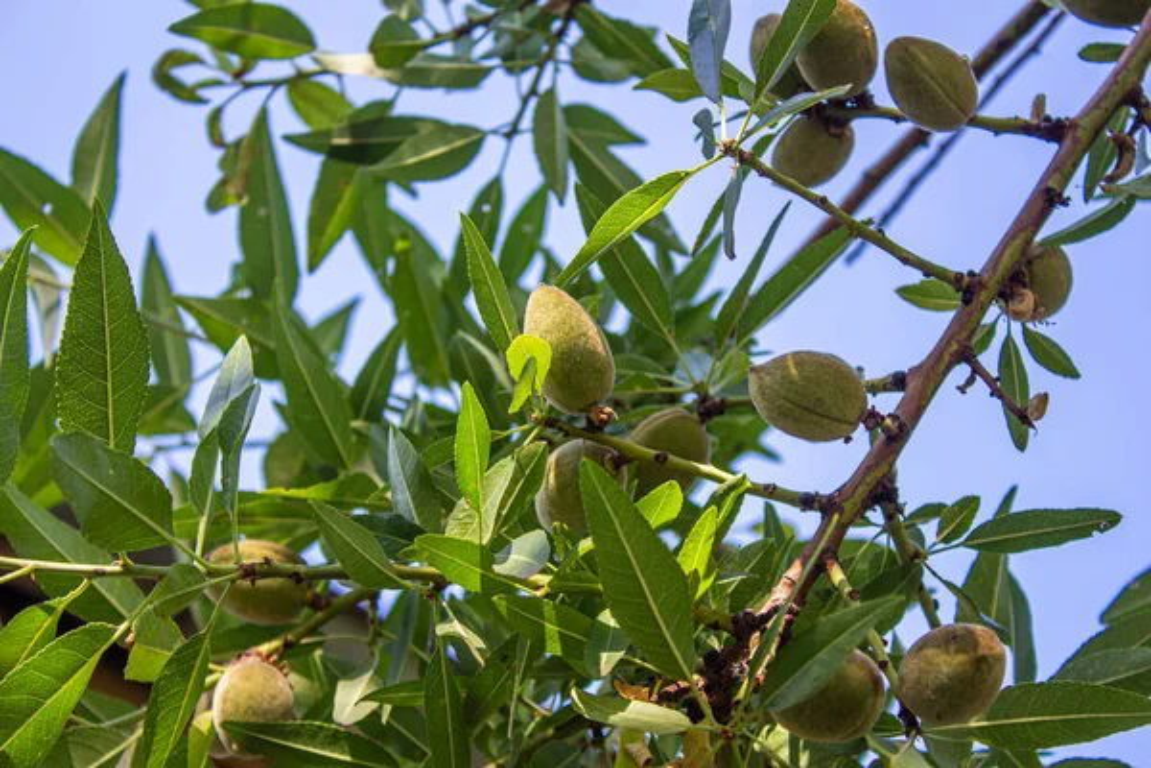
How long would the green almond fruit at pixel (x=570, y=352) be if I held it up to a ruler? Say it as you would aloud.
four centimetres
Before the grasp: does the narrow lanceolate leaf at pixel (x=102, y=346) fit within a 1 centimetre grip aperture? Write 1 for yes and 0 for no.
0
